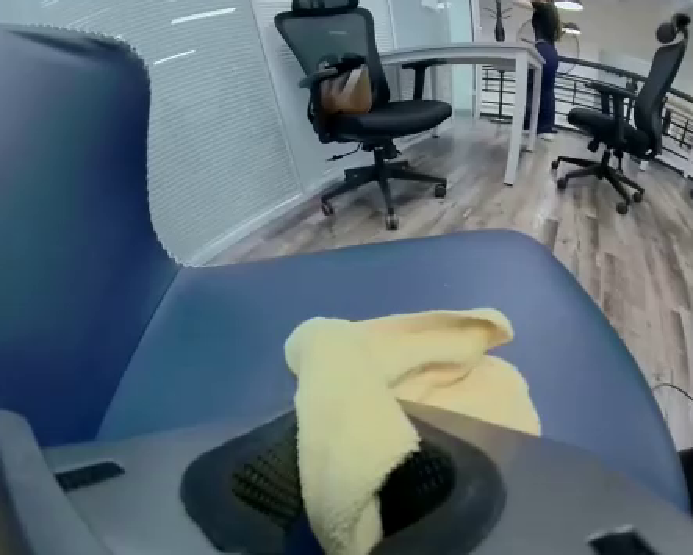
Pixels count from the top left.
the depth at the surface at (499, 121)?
2534mm

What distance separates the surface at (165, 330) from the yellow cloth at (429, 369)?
212mm

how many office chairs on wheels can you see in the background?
two

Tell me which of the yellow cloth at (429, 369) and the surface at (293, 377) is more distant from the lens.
the surface at (293, 377)

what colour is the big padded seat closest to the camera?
dark blue

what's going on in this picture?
a gripper is holding a soft cloth over a padded chair seat in an office, with desk chairs, a table and someone standing in the background.

